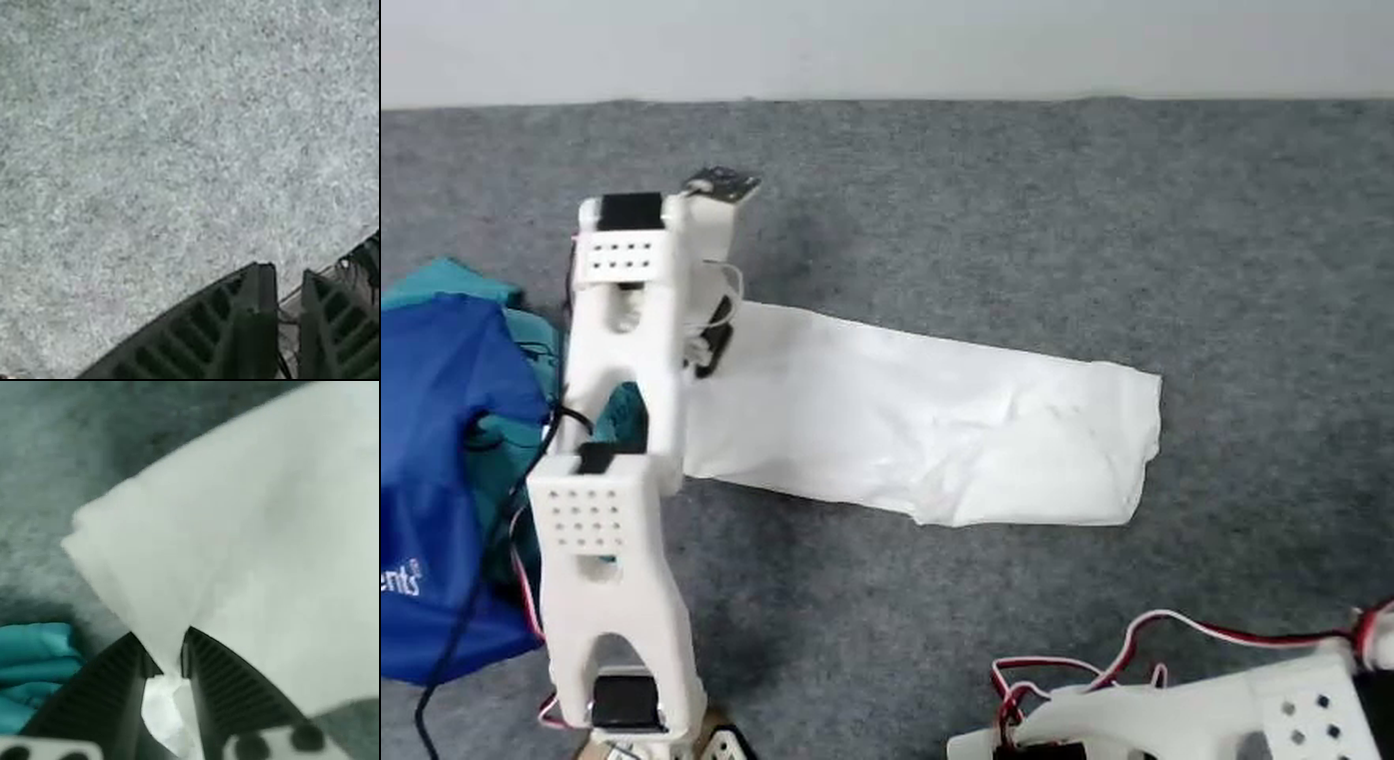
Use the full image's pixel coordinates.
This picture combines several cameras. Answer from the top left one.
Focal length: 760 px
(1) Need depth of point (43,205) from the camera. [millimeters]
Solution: It's about 280 millimeters away.
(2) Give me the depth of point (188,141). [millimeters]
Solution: Estimated at 295 millimeters.
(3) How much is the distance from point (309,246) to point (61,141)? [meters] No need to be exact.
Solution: Somewhere around 0.11 meters.
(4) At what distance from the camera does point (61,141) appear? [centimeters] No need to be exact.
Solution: Its depth is about 28 centimeters.
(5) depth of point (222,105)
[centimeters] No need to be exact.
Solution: 30 centimeters or so.
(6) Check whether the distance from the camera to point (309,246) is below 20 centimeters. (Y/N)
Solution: N
